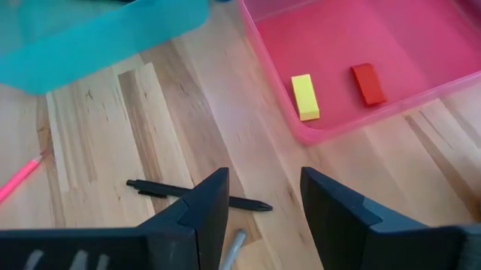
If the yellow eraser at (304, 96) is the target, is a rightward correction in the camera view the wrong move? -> No
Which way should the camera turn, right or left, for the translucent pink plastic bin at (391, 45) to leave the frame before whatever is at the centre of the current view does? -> Left
